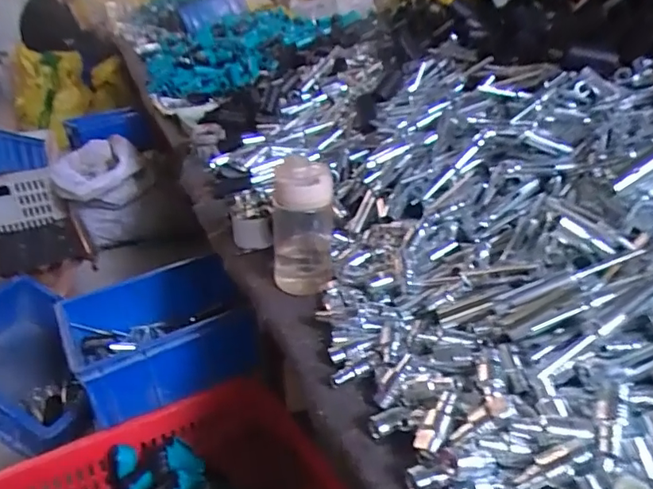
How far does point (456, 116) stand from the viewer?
2.410ft

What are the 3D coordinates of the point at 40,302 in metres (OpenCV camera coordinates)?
(-0.791, 0.159, 1.413)

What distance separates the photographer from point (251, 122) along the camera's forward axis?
3.785 ft

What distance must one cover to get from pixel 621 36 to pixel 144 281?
0.971 meters

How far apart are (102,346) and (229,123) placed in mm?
564

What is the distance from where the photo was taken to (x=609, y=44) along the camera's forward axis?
677mm

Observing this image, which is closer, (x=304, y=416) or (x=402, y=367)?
(x=402, y=367)

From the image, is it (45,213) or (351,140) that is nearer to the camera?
(351,140)

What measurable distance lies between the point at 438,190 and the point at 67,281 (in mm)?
1269

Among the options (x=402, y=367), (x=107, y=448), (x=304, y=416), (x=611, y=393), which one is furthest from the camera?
(x=304, y=416)

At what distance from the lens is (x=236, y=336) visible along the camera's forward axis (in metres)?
0.916

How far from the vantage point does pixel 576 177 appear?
0.559m

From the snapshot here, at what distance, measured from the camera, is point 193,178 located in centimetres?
107.7

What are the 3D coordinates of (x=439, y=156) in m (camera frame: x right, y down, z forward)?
(0.154, -0.119, 0.696)

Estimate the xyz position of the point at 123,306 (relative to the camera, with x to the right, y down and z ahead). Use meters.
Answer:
(-0.442, 0.134, 1.114)

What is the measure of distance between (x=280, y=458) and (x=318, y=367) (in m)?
0.612

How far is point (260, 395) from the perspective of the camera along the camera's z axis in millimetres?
923

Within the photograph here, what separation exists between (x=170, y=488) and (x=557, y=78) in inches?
30.16

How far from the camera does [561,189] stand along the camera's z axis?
1.873ft

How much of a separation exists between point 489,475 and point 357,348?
178 mm

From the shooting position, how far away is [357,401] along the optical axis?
1.520ft

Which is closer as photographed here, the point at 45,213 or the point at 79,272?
the point at 79,272

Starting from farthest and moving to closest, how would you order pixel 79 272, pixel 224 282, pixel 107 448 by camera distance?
pixel 79 272
pixel 224 282
pixel 107 448
